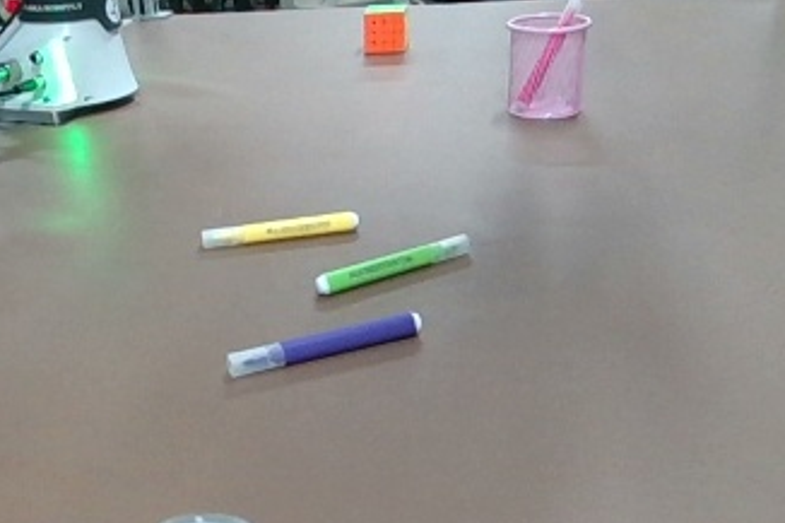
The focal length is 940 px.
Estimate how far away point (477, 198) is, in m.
0.831
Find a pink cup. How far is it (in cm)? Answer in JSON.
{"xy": [545, 49], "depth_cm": 98.3}
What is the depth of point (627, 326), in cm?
61.0
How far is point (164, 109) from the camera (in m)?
1.197
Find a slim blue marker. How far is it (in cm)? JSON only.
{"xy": [299, 350], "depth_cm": 60.1}
